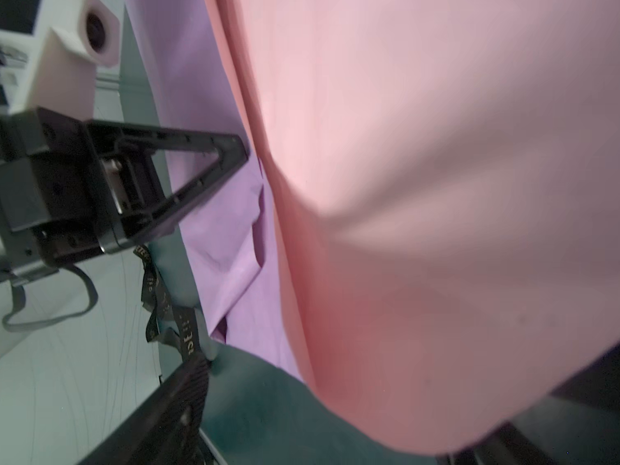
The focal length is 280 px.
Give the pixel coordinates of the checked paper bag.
not in view
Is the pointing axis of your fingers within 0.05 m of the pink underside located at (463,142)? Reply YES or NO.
NO
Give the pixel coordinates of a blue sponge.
not in view
